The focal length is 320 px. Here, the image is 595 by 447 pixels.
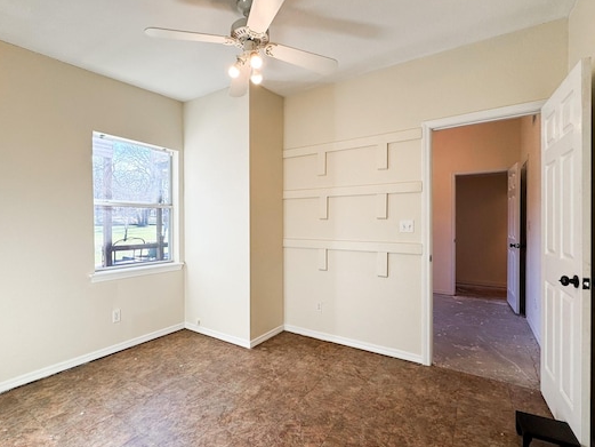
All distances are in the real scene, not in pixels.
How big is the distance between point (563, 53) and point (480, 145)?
294 cm

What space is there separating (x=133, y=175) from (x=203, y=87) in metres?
1.15

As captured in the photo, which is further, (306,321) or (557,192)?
(306,321)

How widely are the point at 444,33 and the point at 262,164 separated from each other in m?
1.81

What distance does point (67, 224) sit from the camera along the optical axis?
2620mm

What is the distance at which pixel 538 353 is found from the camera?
305cm

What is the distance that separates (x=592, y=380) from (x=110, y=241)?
3.68 m

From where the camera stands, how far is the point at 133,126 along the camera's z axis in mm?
3107

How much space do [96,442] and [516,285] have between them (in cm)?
490

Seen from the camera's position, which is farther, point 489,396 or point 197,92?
point 197,92

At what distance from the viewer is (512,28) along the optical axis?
2.44 m

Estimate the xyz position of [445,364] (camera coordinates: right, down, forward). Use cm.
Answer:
(127, 121, 280)

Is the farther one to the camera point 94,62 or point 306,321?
point 306,321

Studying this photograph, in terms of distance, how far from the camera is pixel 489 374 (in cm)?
263

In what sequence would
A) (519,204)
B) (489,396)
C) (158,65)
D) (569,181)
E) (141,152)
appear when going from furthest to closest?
(519,204) → (141,152) → (158,65) → (489,396) → (569,181)

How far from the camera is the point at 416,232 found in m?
2.84

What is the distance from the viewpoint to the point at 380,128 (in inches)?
119

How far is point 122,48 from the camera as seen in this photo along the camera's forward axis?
2459 mm

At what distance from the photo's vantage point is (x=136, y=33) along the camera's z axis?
229cm

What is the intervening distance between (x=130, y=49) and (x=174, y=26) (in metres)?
0.51

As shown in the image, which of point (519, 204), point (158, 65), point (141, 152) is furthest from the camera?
point (519, 204)

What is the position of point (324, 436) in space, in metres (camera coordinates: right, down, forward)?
(0.15, 1.24, 1.84)

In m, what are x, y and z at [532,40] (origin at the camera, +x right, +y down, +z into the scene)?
(1.66, -1.29, 2.44)
